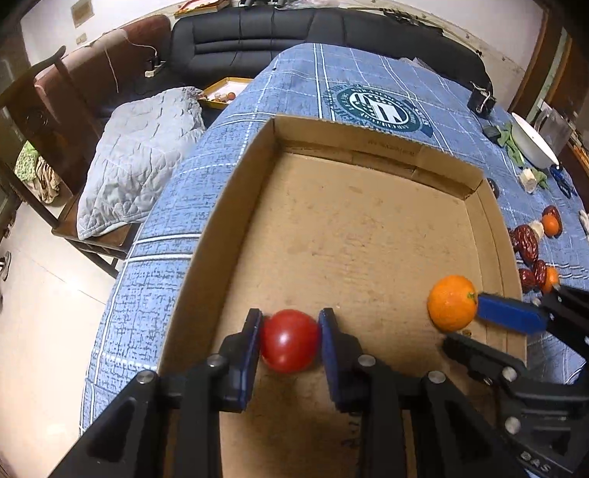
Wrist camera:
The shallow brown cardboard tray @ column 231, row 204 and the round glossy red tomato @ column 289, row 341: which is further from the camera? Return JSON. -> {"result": "shallow brown cardboard tray"}
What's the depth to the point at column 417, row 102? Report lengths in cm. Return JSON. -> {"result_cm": 30.2}
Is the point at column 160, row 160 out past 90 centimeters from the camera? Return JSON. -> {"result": false}
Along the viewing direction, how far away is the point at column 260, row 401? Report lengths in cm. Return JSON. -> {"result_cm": 10.2}
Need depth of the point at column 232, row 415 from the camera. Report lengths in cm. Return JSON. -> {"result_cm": 9.7}
